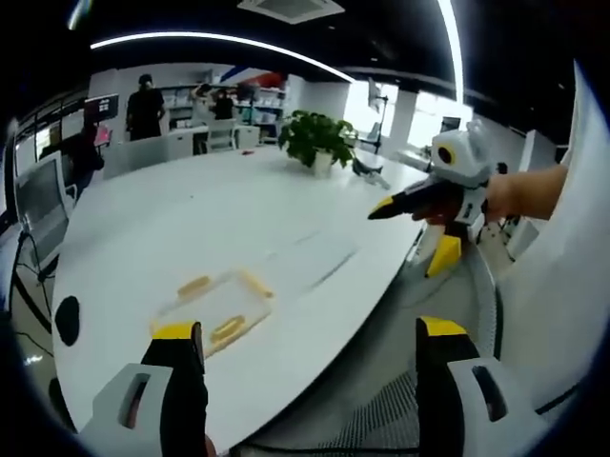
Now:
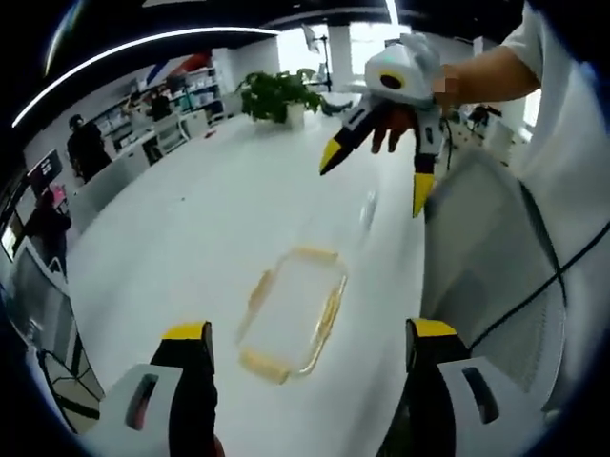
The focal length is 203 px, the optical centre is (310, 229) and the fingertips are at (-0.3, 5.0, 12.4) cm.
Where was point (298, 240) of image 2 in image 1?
[251, 267]
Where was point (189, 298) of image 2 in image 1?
[147, 270]
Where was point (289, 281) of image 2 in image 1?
[220, 294]
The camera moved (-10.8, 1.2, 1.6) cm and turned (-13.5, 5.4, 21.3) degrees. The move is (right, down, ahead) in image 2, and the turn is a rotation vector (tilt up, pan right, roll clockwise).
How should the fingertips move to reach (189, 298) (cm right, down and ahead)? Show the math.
Same point in image 1: (147, 270)
Lens distortion: too large to triangulate
Depth ≈ 27.9 cm
Right of the camera ≈ -20.1 cm
Down from the camera ≈ 11.5 cm
Offset = (right, down, depth) − fingertips = (-20.1, 11.5, 27.9) − (-0.3, 5.0, 12.4) = (-19.8, 6.5, 15.5) cm
Between the fingers? no
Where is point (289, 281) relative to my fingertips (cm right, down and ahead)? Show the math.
Same point in image 1: (220, 294)
Lens distortion: too large to triangulate
Depth ≈ 29.4 cm
Right of the camera ≈ -3.1 cm
Down from the camera ≈ 7.7 cm
Offset = (right, down, depth) − fingertips = (-3.1, 7.7, 29.4) − (-0.3, 5.0, 12.4) = (-2.8, 2.7, 17.0) cm
Between the fingers? no
